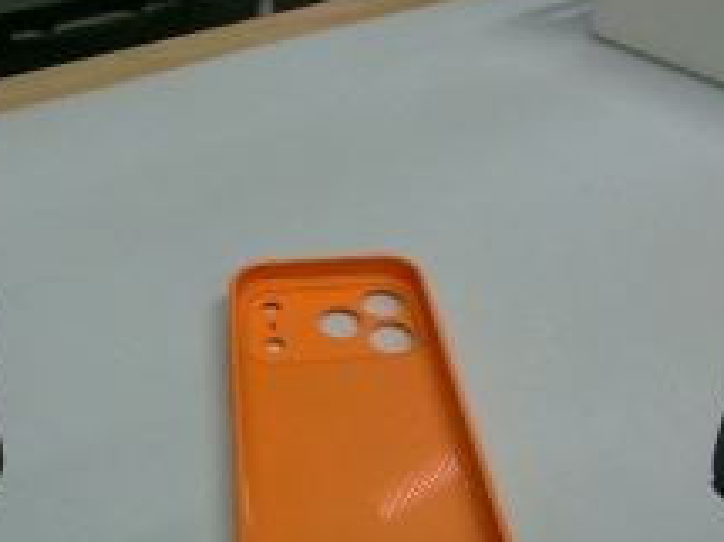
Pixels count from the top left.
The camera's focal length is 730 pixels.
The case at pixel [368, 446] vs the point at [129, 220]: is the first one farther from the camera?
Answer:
No.
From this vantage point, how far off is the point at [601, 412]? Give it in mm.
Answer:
255 millimetres.
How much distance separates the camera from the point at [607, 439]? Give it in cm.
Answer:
24.6 centimetres.
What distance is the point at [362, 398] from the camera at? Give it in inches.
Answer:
9.9 inches.
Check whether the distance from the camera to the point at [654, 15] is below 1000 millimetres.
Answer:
Yes.
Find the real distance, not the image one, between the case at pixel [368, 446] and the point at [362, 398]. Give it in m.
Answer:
0.020 metres.
